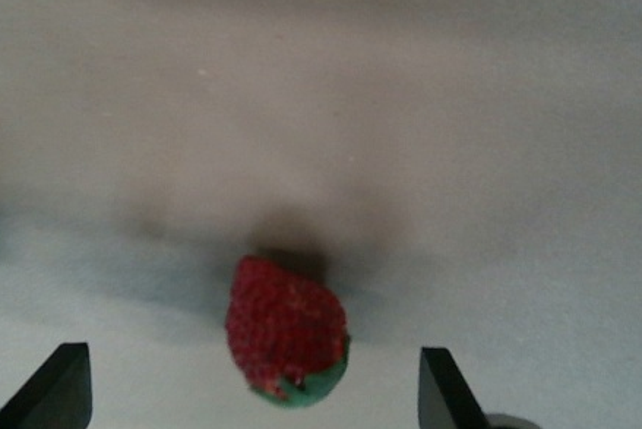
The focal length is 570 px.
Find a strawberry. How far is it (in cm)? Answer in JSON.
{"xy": [285, 321], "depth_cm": 13.7}
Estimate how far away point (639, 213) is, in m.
0.136
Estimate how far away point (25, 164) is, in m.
0.139
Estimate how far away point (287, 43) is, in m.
0.117
